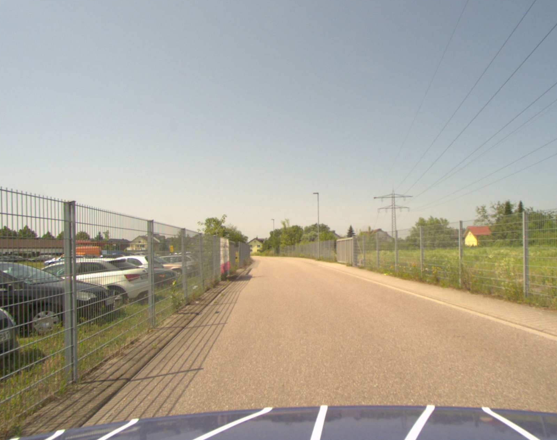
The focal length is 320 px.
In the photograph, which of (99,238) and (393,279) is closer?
(99,238)

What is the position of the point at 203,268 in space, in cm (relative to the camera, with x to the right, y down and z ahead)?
(-254, 174, 1150)

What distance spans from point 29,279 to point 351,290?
918 cm

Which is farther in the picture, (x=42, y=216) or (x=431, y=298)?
(x=431, y=298)

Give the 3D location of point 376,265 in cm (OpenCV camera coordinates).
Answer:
(537, 244, 1645)

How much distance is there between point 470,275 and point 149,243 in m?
8.19

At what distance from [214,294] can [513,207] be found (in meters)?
84.6

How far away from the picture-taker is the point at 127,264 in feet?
17.8

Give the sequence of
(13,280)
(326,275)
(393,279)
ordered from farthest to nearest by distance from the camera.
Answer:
(326,275), (393,279), (13,280)

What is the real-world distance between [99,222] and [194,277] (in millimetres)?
5658

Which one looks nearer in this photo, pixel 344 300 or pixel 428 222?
pixel 344 300

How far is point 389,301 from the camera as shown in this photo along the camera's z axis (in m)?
8.35

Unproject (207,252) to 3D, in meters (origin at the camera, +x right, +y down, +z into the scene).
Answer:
(-2.58, 1.25, 12.32)

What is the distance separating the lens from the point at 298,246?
56583 mm

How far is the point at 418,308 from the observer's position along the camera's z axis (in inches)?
286

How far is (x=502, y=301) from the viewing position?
22.8 ft

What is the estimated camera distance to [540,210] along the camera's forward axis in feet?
225

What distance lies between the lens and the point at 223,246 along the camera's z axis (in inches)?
630

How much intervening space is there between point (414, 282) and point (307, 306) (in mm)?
5261

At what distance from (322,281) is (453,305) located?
297 inches

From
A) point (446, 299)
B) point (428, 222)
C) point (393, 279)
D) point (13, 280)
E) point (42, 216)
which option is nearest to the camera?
point (13, 280)

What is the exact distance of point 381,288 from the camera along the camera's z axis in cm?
1101

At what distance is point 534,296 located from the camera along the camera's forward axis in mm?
7262
